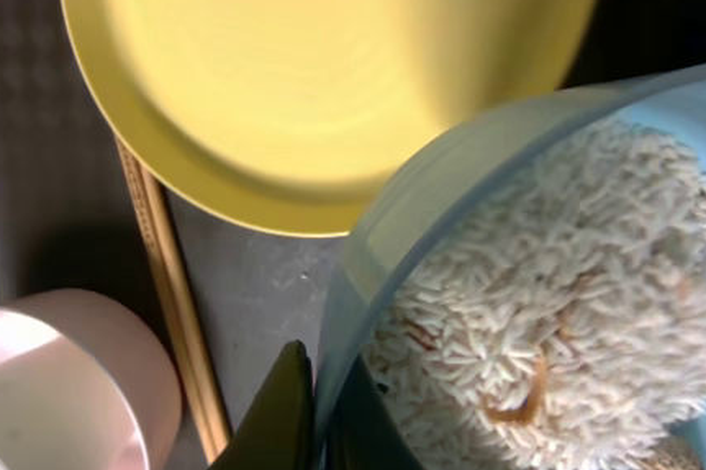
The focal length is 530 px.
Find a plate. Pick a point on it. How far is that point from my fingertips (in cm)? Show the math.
Where the fingertips would meet: pixel (311, 386), depth ~ 9.5 cm
Plate: pixel (302, 28), depth ~ 19.6 cm
Forward = object depth - fingertip depth = 19.6 - 9.5 = 10.1 cm
Right of the fingertips ~ -0.4 cm
Down from the fingertips ~ -9.5 cm
Distance = sqrt(forward**2 + right**2 + down**2) = sqrt(10.1**2 + (-0.4)**2 + (-9.5)**2) = 13.9 cm
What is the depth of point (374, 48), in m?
0.19
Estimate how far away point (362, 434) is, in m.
0.06
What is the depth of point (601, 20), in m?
0.17
